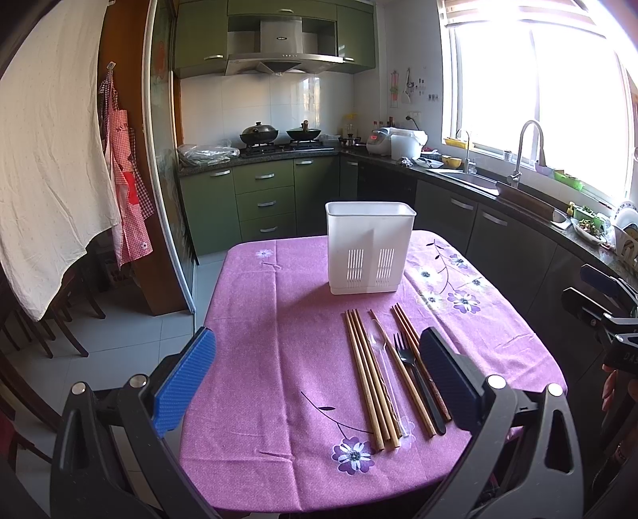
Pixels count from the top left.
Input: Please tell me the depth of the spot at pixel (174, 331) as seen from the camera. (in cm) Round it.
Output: 127
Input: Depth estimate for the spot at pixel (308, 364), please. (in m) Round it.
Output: 0.32
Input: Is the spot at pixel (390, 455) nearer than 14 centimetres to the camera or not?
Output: no
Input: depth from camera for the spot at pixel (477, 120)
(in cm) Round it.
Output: 127
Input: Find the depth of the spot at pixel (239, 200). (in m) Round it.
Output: 1.78
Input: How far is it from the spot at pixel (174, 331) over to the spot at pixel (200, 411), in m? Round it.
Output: 1.27
